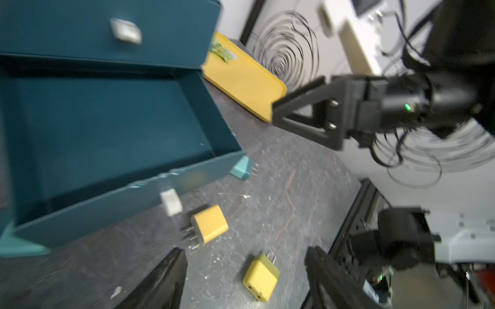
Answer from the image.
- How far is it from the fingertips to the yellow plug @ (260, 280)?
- 0.196 m
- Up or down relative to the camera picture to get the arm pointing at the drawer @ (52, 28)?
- up
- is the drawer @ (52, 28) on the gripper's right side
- no
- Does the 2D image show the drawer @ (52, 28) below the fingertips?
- no
